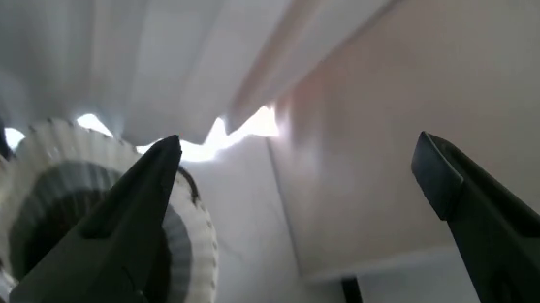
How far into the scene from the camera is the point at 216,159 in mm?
1248

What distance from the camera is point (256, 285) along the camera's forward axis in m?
1.143

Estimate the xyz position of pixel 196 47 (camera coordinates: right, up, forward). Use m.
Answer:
(-0.191, 0.270, 0.816)

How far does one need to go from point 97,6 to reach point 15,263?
518mm

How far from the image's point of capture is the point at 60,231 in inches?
32.04

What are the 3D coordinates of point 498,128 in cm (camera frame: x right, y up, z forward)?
(54.2, 5.5, 72.9)

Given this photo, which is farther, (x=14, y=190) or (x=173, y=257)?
(x=173, y=257)

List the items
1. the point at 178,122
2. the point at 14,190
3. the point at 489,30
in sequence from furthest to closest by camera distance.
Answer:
the point at 178,122
the point at 489,30
the point at 14,190

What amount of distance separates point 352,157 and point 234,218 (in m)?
0.497

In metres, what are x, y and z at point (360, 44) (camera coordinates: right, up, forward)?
(0.313, 0.374, 1.080)

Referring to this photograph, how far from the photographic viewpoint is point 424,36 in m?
0.892

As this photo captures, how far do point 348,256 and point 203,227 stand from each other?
582 millimetres

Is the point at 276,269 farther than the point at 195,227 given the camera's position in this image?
Yes

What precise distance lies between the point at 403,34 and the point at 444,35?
5.09 inches

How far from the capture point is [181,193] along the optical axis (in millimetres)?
698

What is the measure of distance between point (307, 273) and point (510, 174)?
769 mm

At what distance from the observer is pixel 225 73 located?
36.88 inches

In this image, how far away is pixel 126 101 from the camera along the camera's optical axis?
0.938 meters

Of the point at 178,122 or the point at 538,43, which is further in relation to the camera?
the point at 178,122

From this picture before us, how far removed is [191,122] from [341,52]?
605 mm

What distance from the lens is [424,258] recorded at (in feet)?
2.792

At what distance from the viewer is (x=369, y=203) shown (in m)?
1.005

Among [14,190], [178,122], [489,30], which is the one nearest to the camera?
[14,190]
